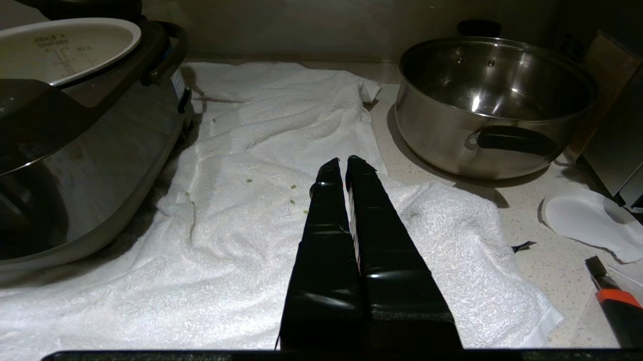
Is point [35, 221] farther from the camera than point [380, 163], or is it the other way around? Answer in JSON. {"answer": "point [380, 163]"}
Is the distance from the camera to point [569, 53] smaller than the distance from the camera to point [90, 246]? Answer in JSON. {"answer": false}
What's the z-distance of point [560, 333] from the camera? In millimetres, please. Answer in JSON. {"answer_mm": 295}
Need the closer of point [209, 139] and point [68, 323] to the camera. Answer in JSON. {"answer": "point [68, 323]"}
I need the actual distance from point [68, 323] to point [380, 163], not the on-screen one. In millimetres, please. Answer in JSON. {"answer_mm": 385}
